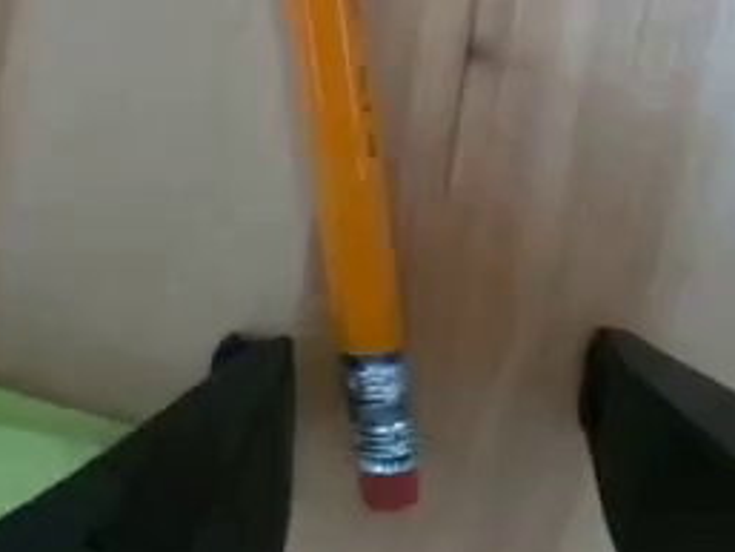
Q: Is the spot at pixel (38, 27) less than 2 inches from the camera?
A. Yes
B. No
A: B
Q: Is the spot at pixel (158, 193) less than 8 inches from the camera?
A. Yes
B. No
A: A
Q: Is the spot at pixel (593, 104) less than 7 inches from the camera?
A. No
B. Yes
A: B
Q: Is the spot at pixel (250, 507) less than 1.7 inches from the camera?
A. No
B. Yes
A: A
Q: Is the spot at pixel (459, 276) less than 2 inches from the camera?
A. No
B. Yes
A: A
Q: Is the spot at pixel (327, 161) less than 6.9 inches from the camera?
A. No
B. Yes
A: B
